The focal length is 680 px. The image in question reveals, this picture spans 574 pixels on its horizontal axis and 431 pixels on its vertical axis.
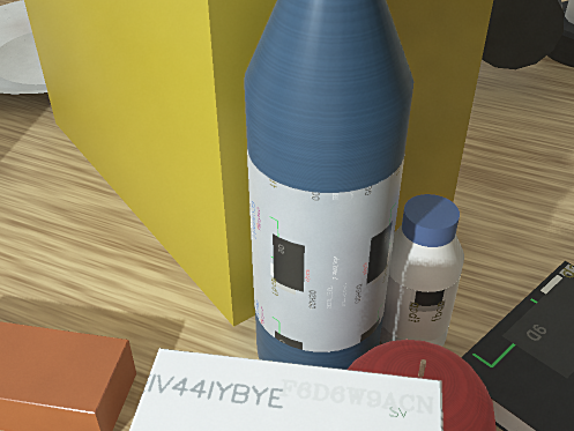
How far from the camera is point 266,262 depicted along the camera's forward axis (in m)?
0.35

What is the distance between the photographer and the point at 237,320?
1.435 feet

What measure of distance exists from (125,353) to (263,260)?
10.3cm

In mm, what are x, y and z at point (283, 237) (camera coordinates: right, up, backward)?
(-2, -11, -327)

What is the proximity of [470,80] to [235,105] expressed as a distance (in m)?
0.19

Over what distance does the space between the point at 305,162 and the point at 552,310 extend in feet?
0.72

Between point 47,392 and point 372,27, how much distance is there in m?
0.25

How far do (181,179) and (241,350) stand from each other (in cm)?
11.2

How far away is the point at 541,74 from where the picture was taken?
2.279 feet

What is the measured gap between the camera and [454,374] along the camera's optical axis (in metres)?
0.32

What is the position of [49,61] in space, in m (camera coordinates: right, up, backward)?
(-0.194, 0.125, -0.561)

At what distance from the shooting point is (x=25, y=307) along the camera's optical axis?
452mm

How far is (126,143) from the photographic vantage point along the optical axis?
47.5 centimetres

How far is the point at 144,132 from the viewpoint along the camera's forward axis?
0.43 m

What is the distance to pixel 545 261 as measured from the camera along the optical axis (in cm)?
48.4

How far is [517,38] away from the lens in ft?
1.97

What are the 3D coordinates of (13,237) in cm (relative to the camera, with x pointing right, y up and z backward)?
(-20.2, -1.6, -50.5)
